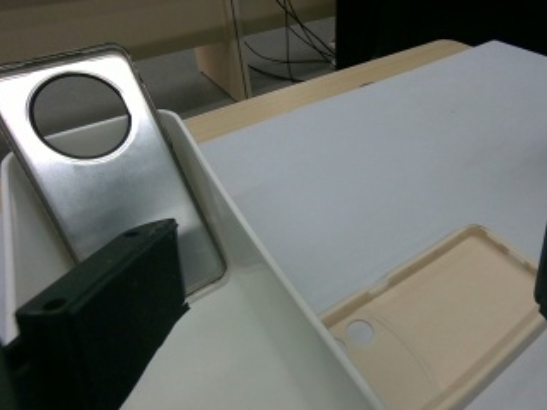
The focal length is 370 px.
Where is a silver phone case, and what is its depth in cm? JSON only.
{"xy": [105, 154], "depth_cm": 22.5}
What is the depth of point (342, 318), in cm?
23.6
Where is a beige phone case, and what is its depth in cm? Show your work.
Position in the image: (433, 316)
Edge pixels: (409, 263), (487, 381)
Size in pixels = √((487 − 409)² + (381 − 263)²) = 141 px
True size ≈ 8.5 cm
Depth = focal length × true size / size in pixels = 370 × 8.5 / 141 = 22.3 cm
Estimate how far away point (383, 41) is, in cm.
147.4
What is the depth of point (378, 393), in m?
0.202
